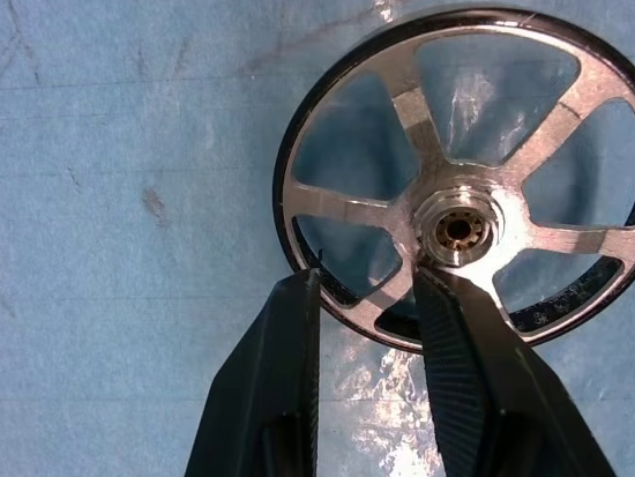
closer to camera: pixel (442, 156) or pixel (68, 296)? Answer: pixel (442, 156)
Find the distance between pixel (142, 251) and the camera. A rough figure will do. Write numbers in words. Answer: one hundred thirty-two millimetres
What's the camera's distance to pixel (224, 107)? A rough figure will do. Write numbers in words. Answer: one hundred twenty-one millimetres
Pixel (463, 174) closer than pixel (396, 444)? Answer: yes
